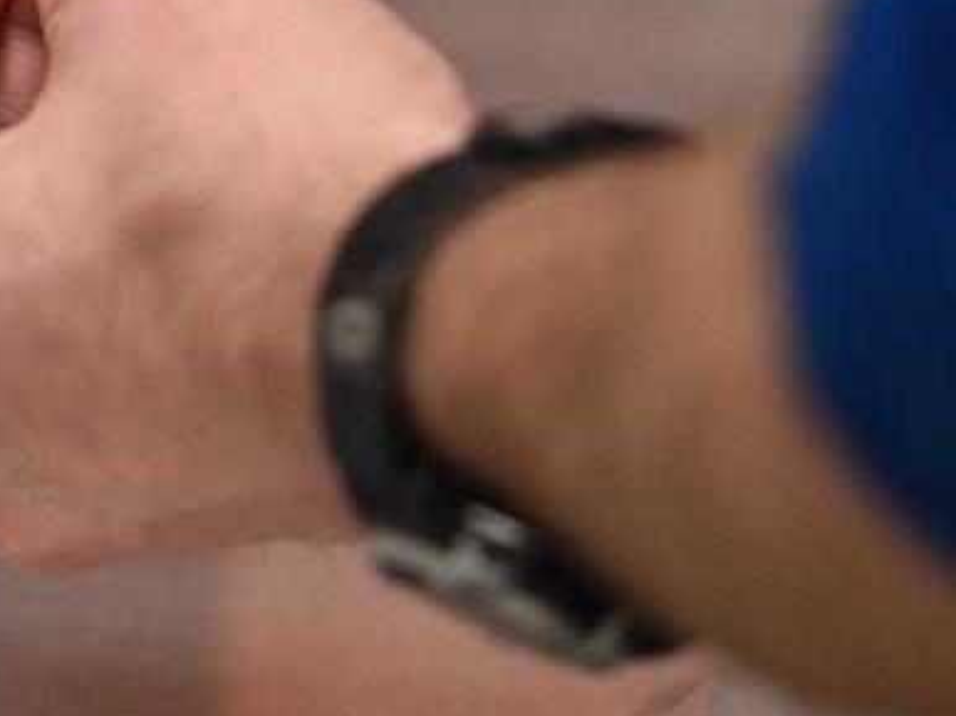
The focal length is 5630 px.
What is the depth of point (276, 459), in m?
0.794
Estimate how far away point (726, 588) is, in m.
0.730
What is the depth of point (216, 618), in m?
1.012
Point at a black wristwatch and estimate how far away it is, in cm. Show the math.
Location: (392, 444)
Edge pixels: (432, 162), (496, 633)
Apparent span = sqrt((496 - 432)**2 + (633 - 162)**2) = 475 px
True span ~ 6.4 cm
Distance = focal length * true span / apparent span = 5630 * 6.4 / 475 = 75.9 cm
